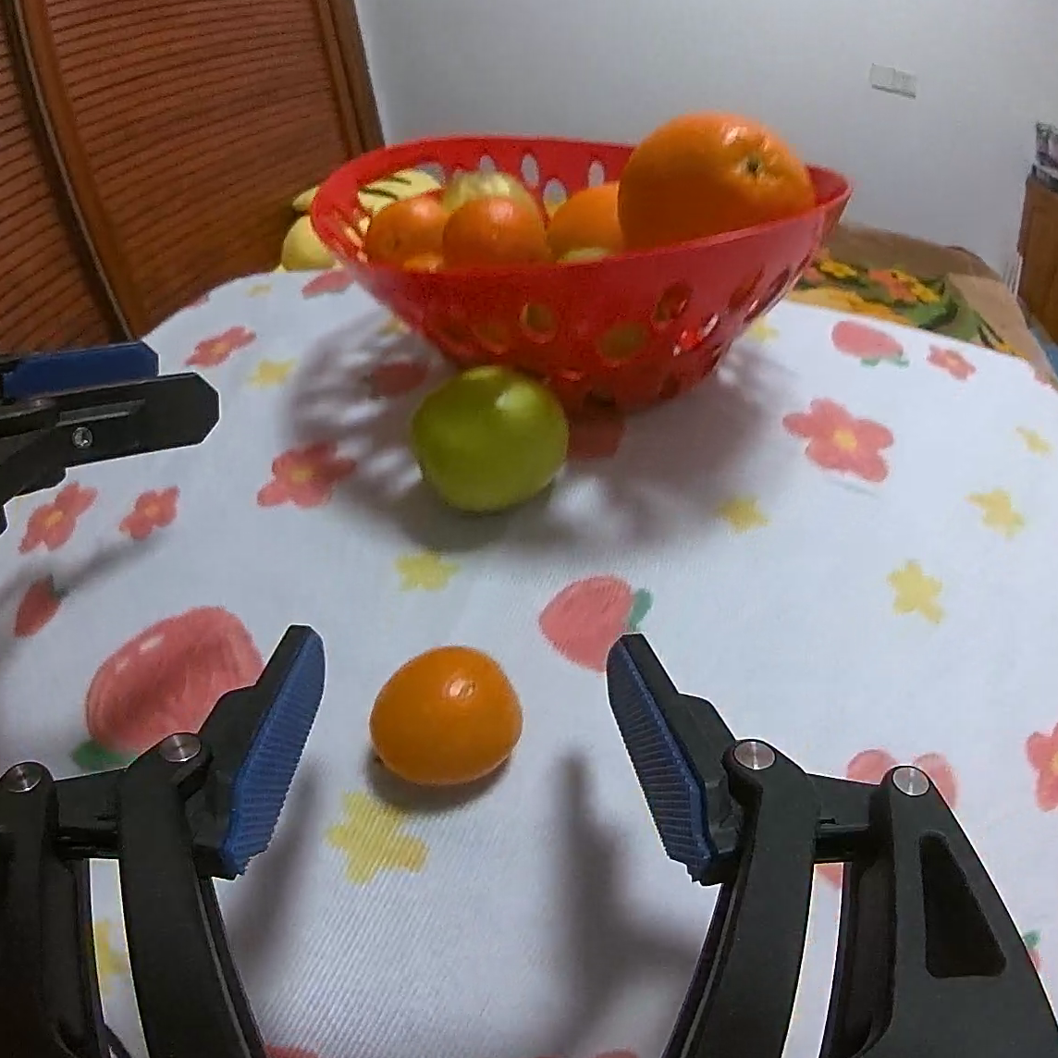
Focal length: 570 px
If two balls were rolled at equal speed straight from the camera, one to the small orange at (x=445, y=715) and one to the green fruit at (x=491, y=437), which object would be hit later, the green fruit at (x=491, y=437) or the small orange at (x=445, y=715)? the green fruit
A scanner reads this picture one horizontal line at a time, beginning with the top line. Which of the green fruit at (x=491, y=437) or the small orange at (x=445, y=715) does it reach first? the green fruit
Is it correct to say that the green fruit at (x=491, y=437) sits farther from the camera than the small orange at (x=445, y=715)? yes
